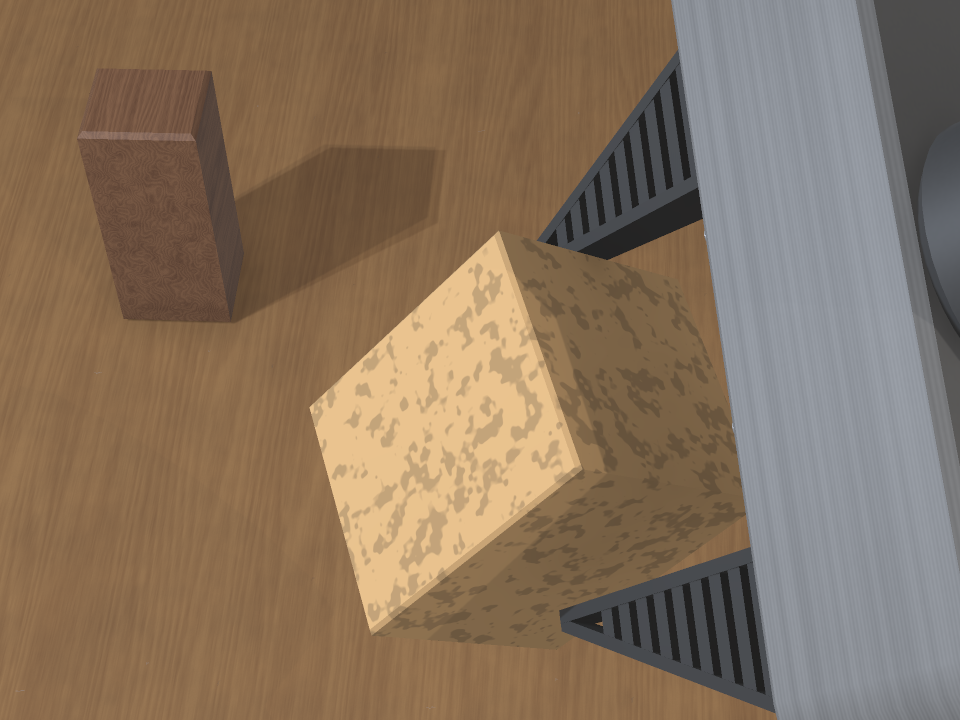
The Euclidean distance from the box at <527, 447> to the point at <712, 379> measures 5.2 cm.
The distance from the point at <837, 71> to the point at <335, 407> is 12.8 cm.
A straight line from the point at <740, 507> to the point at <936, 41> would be 9.6 cm long.
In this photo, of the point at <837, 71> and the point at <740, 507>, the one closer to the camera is the point at <837, 71>.
